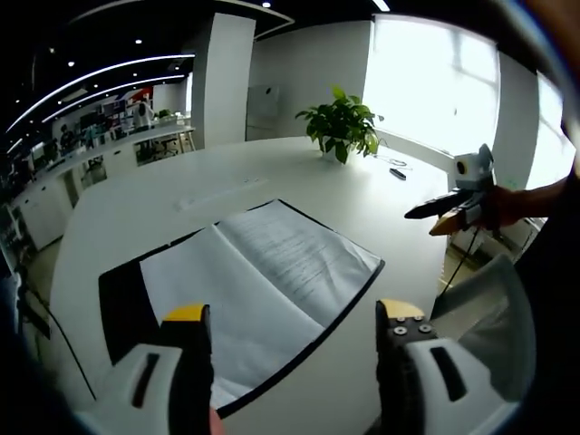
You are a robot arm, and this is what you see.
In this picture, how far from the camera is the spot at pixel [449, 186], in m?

1.655

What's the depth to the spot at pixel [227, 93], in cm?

226.9

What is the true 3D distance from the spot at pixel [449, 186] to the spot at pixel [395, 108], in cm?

115.0

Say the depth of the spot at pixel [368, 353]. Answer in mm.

194

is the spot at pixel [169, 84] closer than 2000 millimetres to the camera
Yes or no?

no

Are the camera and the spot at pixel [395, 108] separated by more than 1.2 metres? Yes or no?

yes

